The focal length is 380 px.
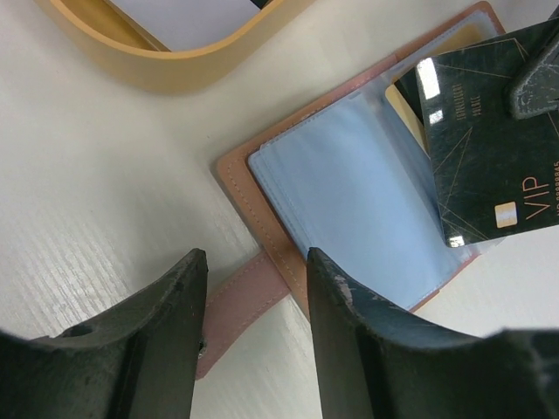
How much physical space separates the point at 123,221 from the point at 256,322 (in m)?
0.07

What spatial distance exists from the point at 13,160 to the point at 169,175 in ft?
0.19

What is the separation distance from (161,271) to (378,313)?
0.309ft

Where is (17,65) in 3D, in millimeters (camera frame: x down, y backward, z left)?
(-55, -137, 99)

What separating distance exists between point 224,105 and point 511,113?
11.6 centimetres

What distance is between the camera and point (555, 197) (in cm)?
16.7

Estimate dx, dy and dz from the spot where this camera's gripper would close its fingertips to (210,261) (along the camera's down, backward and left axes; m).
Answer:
(0.002, -0.005, 0.019)

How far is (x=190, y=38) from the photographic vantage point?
13.7cm

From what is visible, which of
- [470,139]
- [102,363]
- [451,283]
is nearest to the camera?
[102,363]

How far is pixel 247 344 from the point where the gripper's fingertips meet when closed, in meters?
0.04

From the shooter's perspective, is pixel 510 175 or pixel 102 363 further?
pixel 510 175

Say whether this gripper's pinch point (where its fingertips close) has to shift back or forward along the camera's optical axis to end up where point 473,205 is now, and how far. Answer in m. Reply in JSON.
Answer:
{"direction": "forward", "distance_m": 0.021}

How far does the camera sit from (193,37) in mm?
137

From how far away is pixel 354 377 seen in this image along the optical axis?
72mm

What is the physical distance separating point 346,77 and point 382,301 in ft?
0.38

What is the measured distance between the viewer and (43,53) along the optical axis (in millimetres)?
139

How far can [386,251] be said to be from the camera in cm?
16.7

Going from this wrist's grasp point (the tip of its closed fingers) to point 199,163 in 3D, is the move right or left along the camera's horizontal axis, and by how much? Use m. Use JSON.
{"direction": "left", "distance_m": 0.024}

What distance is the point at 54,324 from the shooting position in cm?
13.7

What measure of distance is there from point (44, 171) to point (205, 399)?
4.32 inches

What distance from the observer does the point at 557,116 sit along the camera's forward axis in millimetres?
156

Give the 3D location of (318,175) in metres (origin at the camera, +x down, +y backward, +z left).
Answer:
(-0.014, -0.159, -0.016)

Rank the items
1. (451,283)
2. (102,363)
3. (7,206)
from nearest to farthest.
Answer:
(102,363), (7,206), (451,283)

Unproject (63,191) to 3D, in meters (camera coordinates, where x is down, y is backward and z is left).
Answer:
(-0.007, -0.140, 0.083)

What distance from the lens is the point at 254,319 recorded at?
15.6 cm
